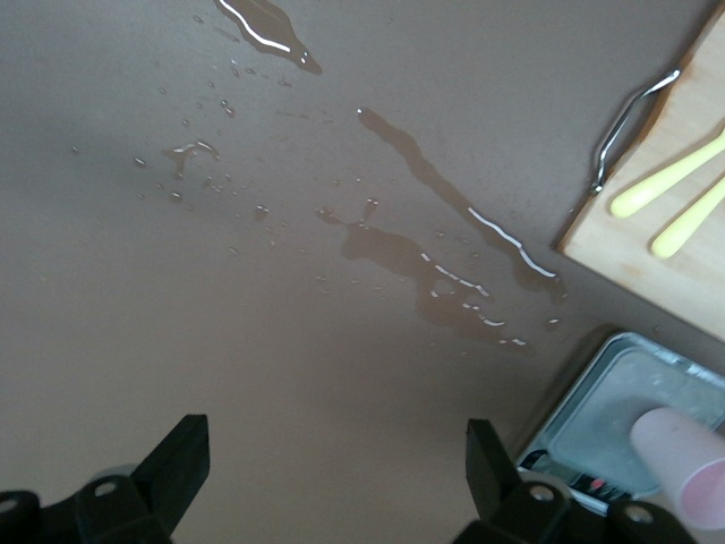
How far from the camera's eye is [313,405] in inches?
18.65

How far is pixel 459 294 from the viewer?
43.4 cm

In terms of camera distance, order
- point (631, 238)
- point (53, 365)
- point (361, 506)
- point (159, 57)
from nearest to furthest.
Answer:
1. point (159, 57)
2. point (631, 238)
3. point (53, 365)
4. point (361, 506)

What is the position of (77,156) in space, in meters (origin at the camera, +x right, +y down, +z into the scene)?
(-0.260, -0.108, 0.393)

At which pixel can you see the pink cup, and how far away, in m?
[684,460], 0.370 m

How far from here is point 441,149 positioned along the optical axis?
0.391 metres

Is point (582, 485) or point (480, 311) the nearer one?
point (480, 311)

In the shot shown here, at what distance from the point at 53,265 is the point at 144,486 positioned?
0.400 meters

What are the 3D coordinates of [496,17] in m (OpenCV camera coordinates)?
(0.107, -0.213, 0.358)

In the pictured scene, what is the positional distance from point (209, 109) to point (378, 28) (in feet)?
0.525

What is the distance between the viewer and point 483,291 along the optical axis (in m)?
0.434

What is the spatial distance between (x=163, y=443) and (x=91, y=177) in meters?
0.358

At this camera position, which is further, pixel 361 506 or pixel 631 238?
pixel 361 506

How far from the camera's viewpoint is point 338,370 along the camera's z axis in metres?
0.461

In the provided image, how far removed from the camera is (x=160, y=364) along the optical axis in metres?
0.458

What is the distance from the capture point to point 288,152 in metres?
0.392

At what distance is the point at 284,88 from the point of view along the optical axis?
375 millimetres

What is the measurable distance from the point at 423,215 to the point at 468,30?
15.9 cm
